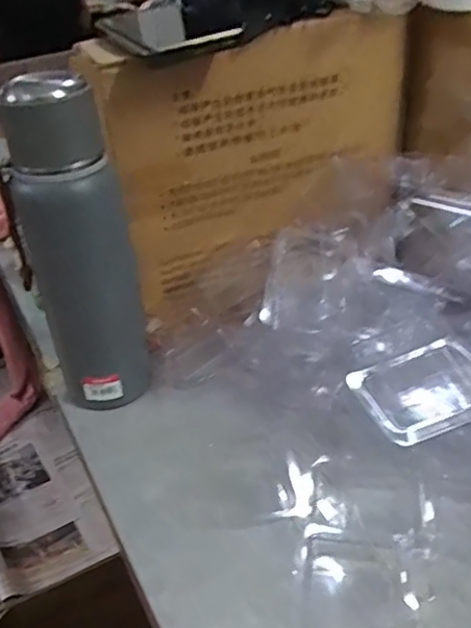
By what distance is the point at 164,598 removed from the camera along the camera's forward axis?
16.03 inches

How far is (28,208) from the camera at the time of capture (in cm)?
49.0

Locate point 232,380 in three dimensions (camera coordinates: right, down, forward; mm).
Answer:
(-2, 58, 544)

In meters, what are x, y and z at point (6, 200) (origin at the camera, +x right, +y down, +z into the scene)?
(-0.178, -0.088, 0.491)

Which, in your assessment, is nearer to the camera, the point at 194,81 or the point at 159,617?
the point at 159,617

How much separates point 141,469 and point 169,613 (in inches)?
5.37

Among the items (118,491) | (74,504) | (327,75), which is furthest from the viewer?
(74,504)

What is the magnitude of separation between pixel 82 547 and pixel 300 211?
565 millimetres

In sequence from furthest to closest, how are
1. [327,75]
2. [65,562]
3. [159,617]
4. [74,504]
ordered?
[74,504], [65,562], [327,75], [159,617]

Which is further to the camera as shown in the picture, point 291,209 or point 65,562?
point 65,562

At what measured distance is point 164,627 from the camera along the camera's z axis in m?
0.389

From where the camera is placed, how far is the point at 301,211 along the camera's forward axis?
650 millimetres

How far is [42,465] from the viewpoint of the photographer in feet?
3.294

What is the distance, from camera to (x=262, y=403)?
53.4cm

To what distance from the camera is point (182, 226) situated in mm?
604

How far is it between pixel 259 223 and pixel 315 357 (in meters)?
0.172

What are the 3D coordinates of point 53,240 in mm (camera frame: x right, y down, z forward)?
(-148, -59, 511)

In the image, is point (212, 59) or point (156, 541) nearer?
point (156, 541)

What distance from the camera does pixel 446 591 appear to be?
404mm

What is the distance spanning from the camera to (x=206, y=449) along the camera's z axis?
1.699 ft

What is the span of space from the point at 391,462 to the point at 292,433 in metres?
0.080

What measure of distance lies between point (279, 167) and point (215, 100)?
0.094 m
